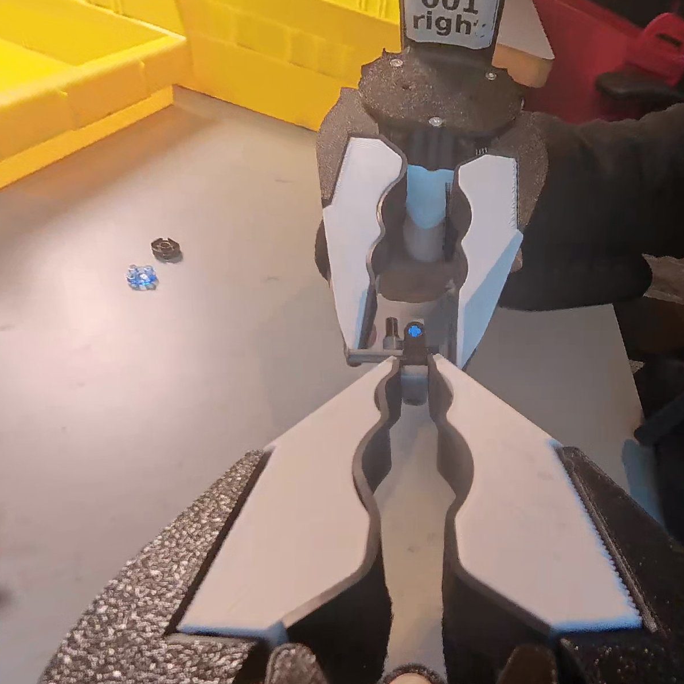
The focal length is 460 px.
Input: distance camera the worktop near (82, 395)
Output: 0.242 meters
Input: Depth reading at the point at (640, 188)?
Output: 0.311 meters
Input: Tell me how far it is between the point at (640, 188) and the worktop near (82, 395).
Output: 0.362 meters
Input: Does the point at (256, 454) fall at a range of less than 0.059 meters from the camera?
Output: No
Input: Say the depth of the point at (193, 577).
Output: 0.070 meters
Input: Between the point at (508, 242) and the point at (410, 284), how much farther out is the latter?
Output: 0.082 meters
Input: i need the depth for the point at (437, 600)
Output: 0.179 meters
